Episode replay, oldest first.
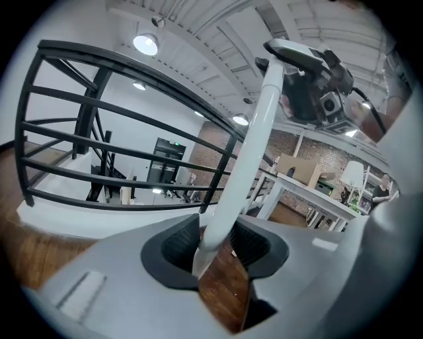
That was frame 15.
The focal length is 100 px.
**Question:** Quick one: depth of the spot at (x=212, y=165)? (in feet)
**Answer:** 17.4 feet.

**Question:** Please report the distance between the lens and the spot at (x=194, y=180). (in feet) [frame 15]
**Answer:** 20.1 feet.

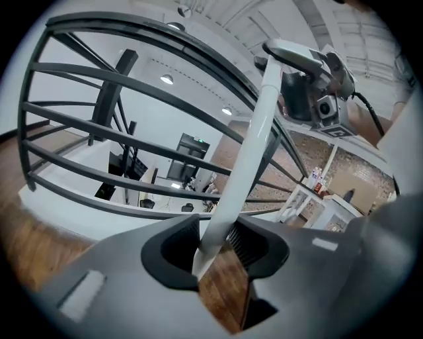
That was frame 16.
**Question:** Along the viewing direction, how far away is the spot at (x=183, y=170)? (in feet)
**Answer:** 21.9 feet.

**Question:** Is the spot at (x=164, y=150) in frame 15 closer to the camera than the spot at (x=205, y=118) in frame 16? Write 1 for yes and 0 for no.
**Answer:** 0

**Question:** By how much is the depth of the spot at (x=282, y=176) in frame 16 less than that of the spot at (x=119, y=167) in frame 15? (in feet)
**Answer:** 3.3 feet.

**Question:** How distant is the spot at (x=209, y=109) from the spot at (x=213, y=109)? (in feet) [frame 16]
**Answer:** 0.7 feet.

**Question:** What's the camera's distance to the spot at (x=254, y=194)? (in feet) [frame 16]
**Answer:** 12.7 feet.

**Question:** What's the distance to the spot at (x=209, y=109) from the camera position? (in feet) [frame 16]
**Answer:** 17.4 feet.

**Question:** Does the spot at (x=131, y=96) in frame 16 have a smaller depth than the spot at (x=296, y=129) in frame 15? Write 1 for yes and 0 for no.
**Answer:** 0

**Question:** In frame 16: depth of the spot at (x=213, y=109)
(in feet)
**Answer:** 17.7 feet.

